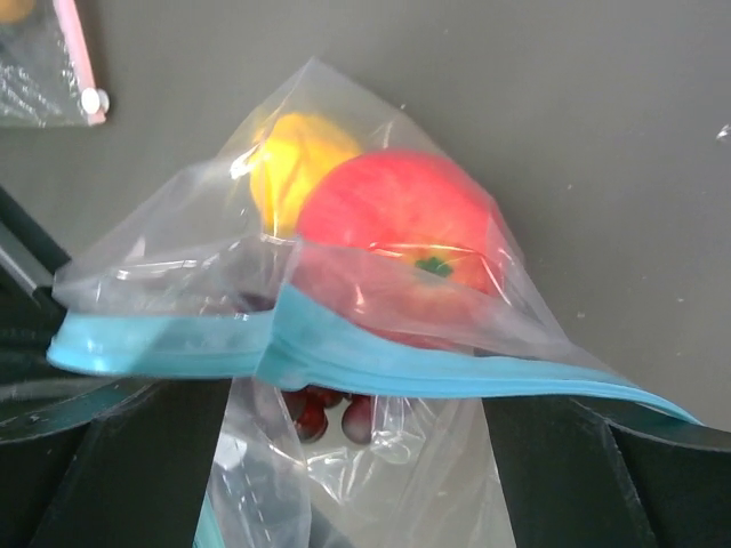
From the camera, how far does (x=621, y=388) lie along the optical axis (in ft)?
0.306

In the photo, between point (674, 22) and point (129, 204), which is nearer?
point (674, 22)

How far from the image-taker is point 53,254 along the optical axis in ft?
1.108

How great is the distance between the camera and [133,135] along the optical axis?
30.9 cm

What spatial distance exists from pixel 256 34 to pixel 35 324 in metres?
0.233

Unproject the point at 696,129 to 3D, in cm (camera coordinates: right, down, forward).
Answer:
(15.8, -7.1, 21.1)

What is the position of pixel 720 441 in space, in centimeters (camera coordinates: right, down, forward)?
(5.0, 2.3, 6.3)

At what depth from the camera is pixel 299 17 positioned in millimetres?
268

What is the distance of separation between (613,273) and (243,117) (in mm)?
233

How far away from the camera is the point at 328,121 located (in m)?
0.257

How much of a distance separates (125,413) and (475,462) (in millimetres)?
214

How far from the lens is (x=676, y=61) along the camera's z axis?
21.1 centimetres

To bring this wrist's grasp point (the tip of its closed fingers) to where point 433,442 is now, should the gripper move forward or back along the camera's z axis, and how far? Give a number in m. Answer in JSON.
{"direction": "forward", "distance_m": 0.108}

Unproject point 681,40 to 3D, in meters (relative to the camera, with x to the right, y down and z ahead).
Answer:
(0.150, -0.113, 0.210)

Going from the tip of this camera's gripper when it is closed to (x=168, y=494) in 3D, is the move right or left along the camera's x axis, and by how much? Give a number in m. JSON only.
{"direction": "left", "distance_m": 0.040}

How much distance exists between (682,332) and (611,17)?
15.9 centimetres

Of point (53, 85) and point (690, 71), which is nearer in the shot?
point (690, 71)

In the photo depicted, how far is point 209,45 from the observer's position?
28.7 cm

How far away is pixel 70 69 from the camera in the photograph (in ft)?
1.004

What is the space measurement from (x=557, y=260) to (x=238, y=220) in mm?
184

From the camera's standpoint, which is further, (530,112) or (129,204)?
(129,204)

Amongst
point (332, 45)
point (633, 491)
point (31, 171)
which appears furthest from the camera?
point (31, 171)

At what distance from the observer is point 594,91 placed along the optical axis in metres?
0.223

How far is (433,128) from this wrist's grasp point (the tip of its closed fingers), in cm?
14.8

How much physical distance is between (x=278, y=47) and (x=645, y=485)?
11.28 inches

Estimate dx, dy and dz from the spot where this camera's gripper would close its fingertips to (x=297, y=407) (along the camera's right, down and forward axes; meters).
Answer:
(-0.033, 0.050, 0.093)

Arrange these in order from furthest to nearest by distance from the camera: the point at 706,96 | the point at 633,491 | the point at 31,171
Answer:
the point at 31,171, the point at 706,96, the point at 633,491
